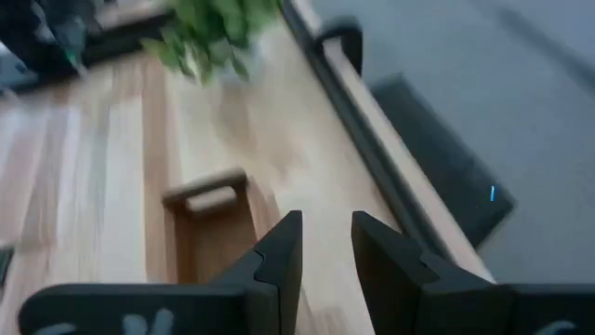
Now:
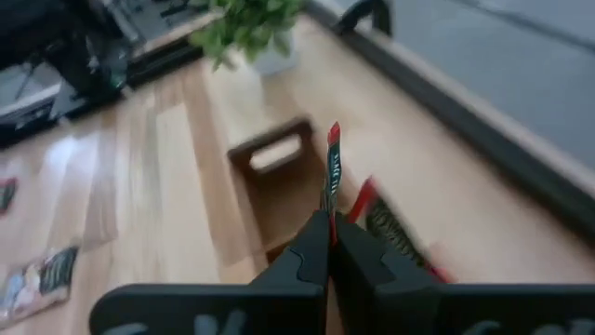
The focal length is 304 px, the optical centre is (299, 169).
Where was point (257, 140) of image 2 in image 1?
[193, 189]
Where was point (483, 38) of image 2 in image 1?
[472, 36]
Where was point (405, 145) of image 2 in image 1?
[337, 198]
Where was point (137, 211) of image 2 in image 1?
[78, 217]
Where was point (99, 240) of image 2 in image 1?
[36, 243]
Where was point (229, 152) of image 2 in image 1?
[165, 197]
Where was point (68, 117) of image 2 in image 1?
[14, 90]
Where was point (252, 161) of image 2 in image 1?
[186, 205]
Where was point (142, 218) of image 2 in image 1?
[83, 226]
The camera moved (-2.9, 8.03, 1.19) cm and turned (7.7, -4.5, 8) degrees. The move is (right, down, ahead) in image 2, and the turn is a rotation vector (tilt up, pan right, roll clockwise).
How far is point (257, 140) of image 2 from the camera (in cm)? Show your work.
Same point in image 1: (193, 189)
Lens distortion: small
Without the rotation = (193, 189) rotated by (-7.7, 4.5, -8) degrees = (224, 243)
Shift in y = 243 − 140 = 103 px
Pixels from centre = 243 − 169 = 74 px
Depth = (focal length × move down − pixels from centre × move ahead) / shift = (304 × 8.03 − 74 × 1.19) / 103 = (2441.12 − 88.06) / 103 = 2353.06 / 103 = 22.8 cm
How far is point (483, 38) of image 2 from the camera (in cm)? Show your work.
Same point in image 1: (472, 36)
Lens distortion: small
Without the rotation = (472, 36) rotated by (-7.7, 4.5, -8) degrees = (477, 54)
Shift in y = 54 − 38 = 16 px
Pixels from centre = 54 − 169 = -115 px
Depth = (focal length × move down − pixels from centre × move ahead) / shift = (304 × 8.03 − (-115) × 1.19) / 16 = (2441.12 − (-136.85)) / 16 = 2577.97 / 16 = 161.1 cm
